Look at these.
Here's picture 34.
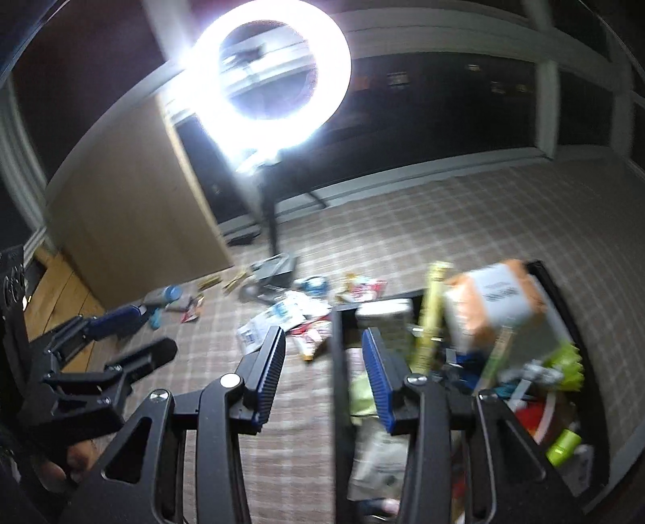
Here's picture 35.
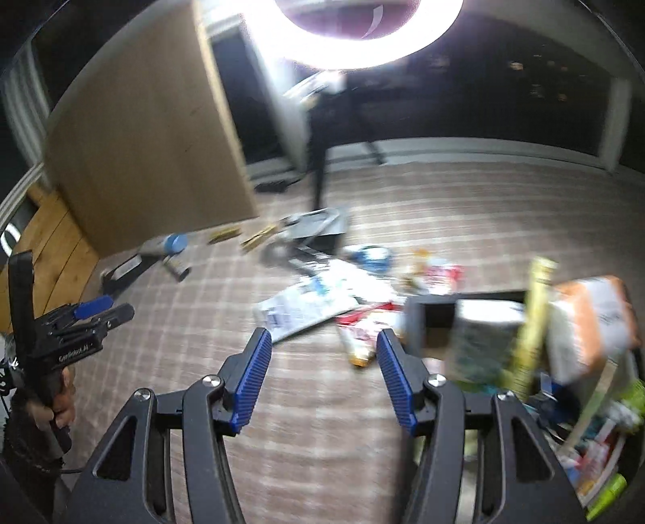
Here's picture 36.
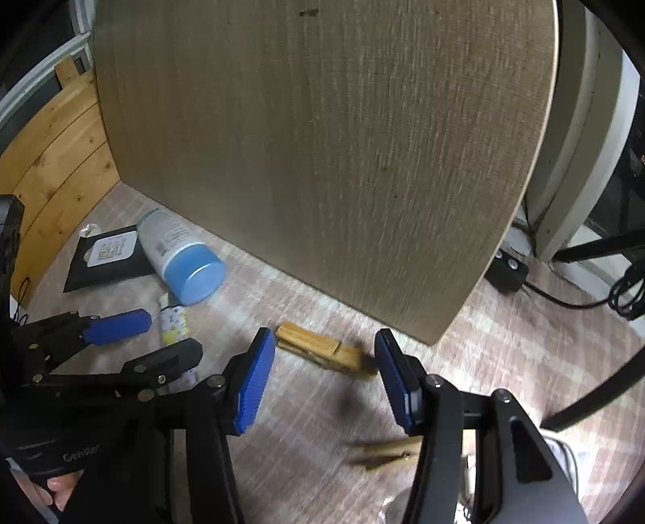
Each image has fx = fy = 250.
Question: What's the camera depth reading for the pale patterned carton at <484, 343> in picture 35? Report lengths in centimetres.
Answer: Around 15.7 cm.

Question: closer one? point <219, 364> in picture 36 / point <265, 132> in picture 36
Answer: It's point <265, 132> in picture 36.

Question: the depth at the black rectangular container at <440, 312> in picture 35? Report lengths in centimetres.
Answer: Around 20.8 cm.

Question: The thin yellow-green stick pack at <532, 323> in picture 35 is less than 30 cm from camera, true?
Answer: yes

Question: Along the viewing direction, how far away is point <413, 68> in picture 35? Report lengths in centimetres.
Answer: Roughly 32.0 cm from the viewpoint.

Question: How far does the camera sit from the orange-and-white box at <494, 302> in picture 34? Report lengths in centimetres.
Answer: It's 21.2 cm away.

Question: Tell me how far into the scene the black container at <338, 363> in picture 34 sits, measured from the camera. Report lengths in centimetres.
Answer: Somewhere near 26.8 cm.

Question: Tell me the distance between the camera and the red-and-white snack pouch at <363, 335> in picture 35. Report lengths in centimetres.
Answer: The red-and-white snack pouch at <363, 335> in picture 35 sits about 24.3 cm away.

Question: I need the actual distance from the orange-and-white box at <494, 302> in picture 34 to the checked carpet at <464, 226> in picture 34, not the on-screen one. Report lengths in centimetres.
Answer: Looks like 24.2 cm.

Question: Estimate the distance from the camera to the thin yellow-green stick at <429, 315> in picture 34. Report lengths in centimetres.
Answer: Estimated at 27.1 cm.

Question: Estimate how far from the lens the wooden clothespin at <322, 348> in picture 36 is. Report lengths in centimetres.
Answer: Roughly 11.5 cm from the viewpoint.

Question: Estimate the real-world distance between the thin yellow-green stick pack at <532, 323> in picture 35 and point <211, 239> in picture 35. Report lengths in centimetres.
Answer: Around 46.6 cm.

